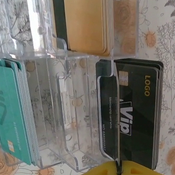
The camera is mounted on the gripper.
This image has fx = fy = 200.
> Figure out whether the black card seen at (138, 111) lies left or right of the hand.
right
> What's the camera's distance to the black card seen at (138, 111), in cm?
15.5
